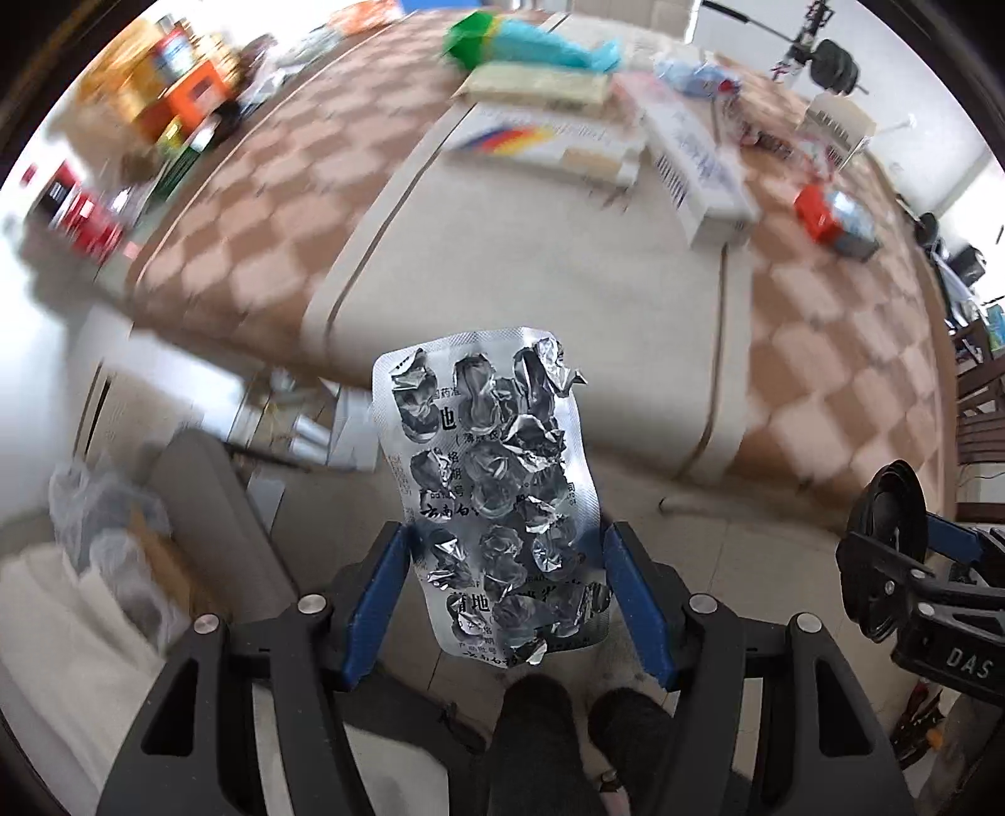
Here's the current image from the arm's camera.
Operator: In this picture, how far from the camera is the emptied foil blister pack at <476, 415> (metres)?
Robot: 0.133 m.
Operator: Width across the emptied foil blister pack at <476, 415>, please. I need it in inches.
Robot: 2.7 in.
